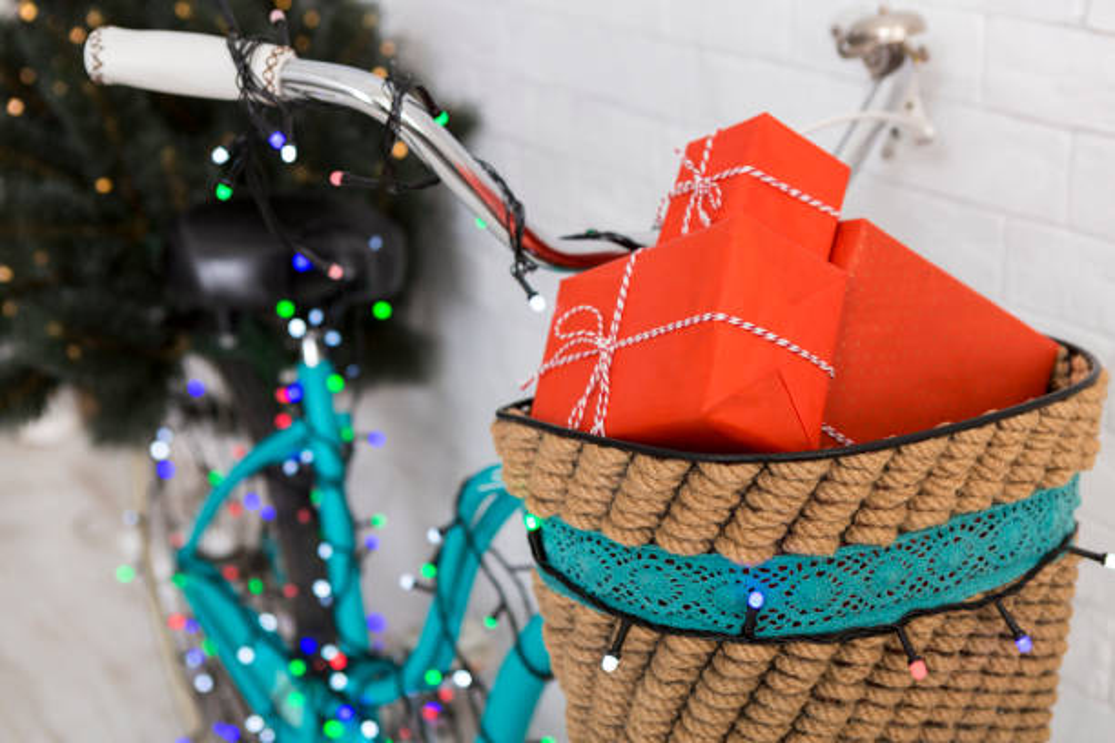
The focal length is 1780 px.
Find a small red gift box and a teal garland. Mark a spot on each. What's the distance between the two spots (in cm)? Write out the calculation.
Small red gift box: at (696, 343), depth ≈ 96.4 cm
Teal garland: at (811, 576), depth ≈ 98.4 cm
Difference across the image ≈ 14.4 cm
Depth difference = 98.4 − 96.4 = 2.0 cm
Straight-line distance = √(difference across the image² + depth difference²) = √(14.4² + 2.0²) = 14.5 cm
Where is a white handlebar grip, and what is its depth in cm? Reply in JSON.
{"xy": [177, 62], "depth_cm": 116.0}
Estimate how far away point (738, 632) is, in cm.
99.9
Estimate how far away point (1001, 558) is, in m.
1.029
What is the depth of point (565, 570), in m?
1.054
